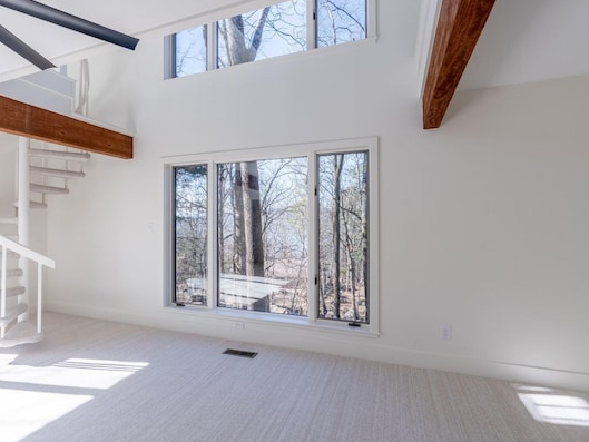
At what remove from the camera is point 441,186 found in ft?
9.54

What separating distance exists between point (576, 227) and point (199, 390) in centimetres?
322

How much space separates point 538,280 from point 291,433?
90.4 inches

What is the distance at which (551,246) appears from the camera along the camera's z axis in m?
2.69

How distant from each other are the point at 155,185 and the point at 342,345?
2.93 meters

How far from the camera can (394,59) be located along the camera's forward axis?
3031 millimetres

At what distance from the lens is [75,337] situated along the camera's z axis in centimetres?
343

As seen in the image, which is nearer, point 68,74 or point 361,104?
point 361,104

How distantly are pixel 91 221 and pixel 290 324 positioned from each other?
3151mm

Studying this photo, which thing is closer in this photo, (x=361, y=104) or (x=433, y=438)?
(x=433, y=438)

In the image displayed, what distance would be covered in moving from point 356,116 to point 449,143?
2.84 ft

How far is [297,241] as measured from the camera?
343 centimetres

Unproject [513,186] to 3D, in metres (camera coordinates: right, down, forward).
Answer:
(1.81, -0.29, 2.76)

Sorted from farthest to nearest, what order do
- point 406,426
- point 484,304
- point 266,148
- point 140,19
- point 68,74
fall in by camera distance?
point 68,74, point 266,148, point 484,304, point 406,426, point 140,19

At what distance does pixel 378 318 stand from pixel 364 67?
2.43 meters

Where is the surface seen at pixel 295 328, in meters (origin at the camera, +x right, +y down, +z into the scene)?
(0.00, 1.13, 3.29)

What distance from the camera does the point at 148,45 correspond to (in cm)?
397

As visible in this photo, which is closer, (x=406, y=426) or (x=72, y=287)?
(x=406, y=426)

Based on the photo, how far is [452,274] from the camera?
289cm

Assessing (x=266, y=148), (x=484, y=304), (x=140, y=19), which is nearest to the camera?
(x=140, y=19)

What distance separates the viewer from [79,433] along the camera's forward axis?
1.87m

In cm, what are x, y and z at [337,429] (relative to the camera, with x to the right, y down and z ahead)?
(27, 133, 204)

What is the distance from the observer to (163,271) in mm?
3849
